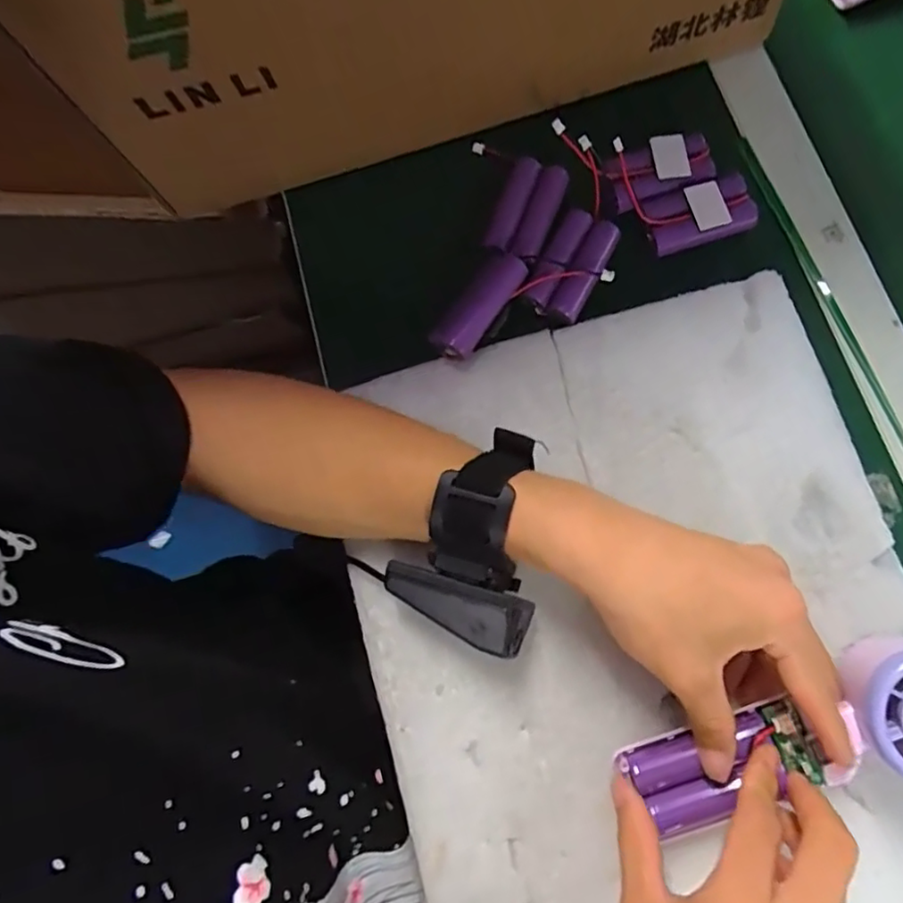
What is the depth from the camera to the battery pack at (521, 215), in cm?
36.6
